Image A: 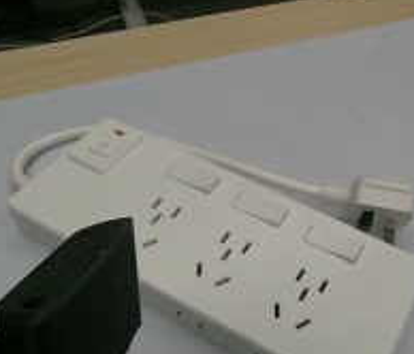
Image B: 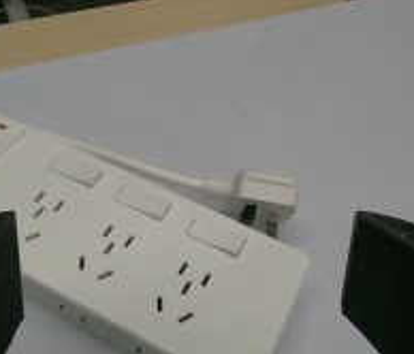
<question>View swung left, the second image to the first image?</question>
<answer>yes</answer>
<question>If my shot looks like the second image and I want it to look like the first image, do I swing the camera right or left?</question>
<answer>left</answer>
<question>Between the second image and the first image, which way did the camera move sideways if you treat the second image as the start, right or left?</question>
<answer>left</answer>
